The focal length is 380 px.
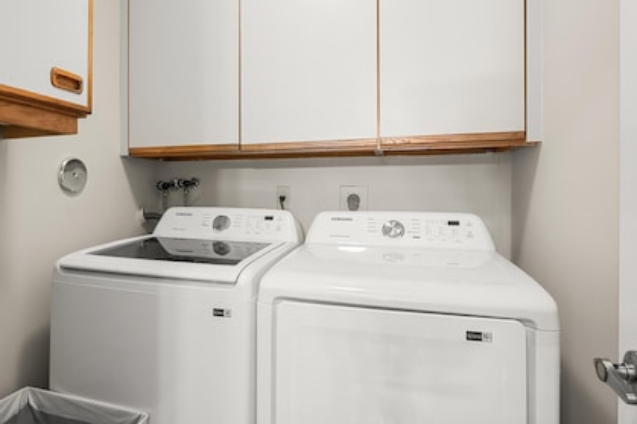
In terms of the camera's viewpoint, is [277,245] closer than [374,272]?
No

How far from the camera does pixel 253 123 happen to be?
1588mm

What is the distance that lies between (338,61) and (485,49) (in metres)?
0.52

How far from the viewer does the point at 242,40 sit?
155 cm

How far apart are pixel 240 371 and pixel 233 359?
0.04 metres

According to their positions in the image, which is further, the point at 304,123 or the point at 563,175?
the point at 304,123

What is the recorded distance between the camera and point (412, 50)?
1.44 meters

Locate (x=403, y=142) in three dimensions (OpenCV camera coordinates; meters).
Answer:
(0.31, -0.27, 1.48)

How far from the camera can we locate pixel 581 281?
111 cm

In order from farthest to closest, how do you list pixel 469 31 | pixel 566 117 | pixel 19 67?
pixel 469 31 → pixel 566 117 → pixel 19 67

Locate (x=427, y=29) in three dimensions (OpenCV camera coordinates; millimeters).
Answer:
(394, -685, 1422)

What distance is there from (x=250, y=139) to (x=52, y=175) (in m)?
0.80

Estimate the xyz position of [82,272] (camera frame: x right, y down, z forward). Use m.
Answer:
(-0.77, 0.20, 1.14)

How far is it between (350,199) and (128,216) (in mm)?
1100

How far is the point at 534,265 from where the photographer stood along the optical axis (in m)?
1.50

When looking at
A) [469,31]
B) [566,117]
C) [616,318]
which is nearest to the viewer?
[616,318]

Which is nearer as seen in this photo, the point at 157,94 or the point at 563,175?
the point at 563,175

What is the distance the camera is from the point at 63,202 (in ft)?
4.53

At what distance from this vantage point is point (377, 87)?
58.5 inches

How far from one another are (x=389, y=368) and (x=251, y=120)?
42.2 inches

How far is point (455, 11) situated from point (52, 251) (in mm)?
1764

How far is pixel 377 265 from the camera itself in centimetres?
124

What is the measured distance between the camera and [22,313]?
125cm
